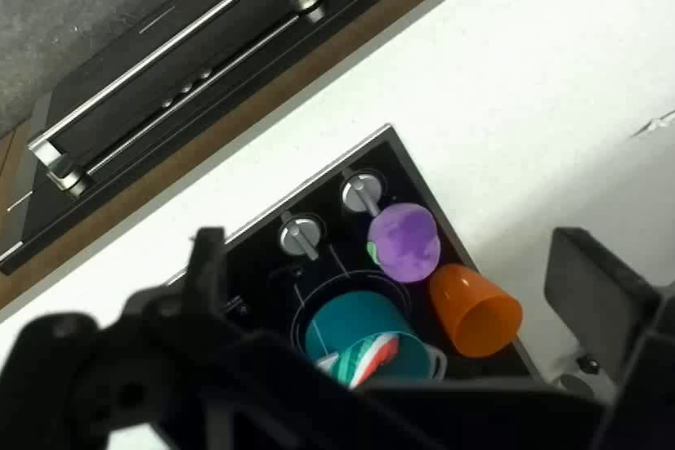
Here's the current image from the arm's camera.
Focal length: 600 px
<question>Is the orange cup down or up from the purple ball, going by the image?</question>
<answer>down</answer>
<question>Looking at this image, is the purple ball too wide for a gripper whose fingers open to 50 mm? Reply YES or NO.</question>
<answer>YES</answer>
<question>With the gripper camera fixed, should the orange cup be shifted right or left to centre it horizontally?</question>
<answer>left</answer>
